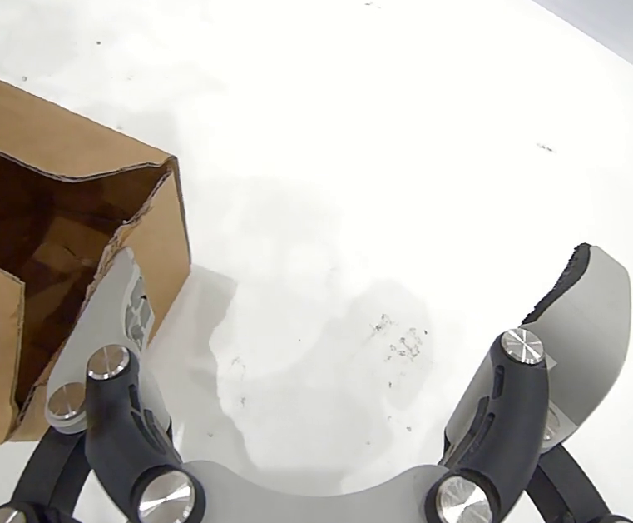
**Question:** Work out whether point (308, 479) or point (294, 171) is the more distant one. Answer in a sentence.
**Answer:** The more distant is point (294, 171).

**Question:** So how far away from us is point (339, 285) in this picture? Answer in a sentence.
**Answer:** It's about 7.8 inches away.

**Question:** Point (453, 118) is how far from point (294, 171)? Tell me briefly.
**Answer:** Just about 4.5 inches.

